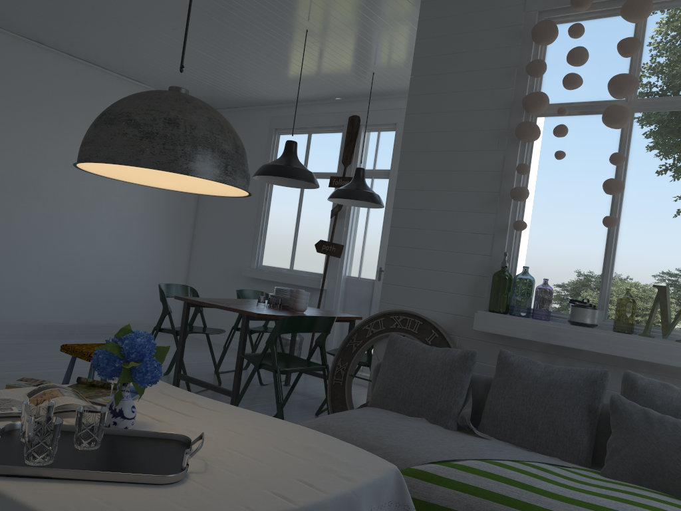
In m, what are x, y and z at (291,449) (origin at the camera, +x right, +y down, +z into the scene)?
(-0.17, 0.65, 2.08)

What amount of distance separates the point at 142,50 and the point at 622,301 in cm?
889

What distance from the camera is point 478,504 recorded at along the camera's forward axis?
2554 mm

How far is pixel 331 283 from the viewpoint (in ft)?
25.7

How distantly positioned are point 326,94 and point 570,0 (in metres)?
4.45

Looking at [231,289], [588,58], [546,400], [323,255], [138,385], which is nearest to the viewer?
[138,385]

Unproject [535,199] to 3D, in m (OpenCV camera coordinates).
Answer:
(1.33, -0.46, 4.02)

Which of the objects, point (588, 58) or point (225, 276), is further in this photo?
point (225, 276)

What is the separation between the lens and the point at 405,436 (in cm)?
312

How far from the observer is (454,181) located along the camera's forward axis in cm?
432

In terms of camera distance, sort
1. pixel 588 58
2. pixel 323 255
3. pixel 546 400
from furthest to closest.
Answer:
1. pixel 323 255
2. pixel 588 58
3. pixel 546 400

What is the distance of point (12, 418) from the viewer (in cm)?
202

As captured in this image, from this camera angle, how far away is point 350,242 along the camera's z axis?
7805 mm

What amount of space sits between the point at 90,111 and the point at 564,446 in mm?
7386

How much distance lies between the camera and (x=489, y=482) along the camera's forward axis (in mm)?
2657

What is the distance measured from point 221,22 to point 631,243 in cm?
443

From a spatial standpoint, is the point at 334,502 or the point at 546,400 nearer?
the point at 334,502

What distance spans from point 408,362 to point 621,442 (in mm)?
1279

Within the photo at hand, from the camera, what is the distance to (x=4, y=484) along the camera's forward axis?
1.49 meters

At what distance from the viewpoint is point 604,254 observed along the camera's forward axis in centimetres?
372

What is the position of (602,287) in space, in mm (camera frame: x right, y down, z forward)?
(1646, 131, 3708)

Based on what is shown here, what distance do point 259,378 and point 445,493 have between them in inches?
160
